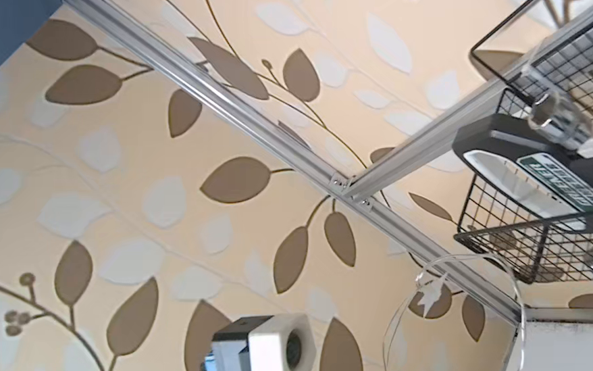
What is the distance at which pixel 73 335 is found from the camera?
0.714 meters

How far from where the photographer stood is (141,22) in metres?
0.804

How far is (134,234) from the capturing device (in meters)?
0.758

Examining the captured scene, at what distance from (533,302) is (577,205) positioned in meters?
0.602

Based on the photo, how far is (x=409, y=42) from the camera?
1.522 feet

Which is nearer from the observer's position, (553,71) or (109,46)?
(553,71)

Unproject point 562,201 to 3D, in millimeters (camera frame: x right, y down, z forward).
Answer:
(184, 10, 283)

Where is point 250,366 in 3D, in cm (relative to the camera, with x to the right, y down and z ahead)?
(-2.3, 9.3, 25.4)

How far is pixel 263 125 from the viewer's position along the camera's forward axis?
32.00 inches

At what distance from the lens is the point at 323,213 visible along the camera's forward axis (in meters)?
0.826

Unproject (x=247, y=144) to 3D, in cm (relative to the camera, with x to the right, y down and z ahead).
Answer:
(-7.5, -6.3, 82.4)

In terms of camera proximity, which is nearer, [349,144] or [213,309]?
[349,144]

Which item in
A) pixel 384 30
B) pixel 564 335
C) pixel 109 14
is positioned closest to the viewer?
pixel 384 30

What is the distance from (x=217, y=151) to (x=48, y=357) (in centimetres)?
36.6

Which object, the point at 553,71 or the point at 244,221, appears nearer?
the point at 553,71

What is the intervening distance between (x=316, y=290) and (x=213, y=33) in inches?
16.17

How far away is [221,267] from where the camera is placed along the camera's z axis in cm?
77.1

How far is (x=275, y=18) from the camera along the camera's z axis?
575 millimetres

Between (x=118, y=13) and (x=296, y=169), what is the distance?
35.5 centimetres

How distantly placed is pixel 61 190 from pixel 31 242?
3.05 inches

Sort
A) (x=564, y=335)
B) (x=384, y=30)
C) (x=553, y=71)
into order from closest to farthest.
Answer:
(x=553, y=71) → (x=384, y=30) → (x=564, y=335)

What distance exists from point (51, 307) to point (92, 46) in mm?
378

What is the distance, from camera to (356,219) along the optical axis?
0.837 m
